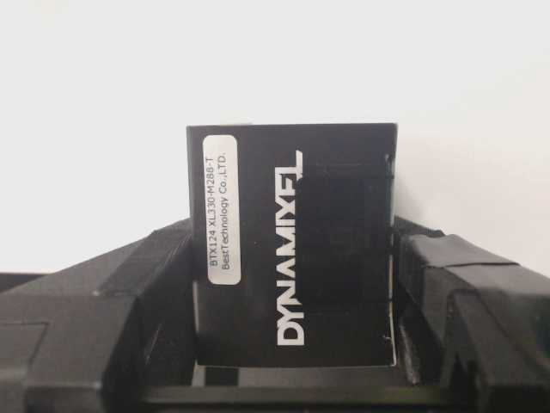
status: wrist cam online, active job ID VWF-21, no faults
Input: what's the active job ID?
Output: The active job ID is VWF-21.
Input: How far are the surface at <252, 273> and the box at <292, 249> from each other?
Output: Somewhere around 12 millimetres.
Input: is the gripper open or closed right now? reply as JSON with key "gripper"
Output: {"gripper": "open"}
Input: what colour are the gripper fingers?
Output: The gripper fingers are black.
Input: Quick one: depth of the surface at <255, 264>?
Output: It's 137 millimetres away.
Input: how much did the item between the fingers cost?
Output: can't tell from the photo
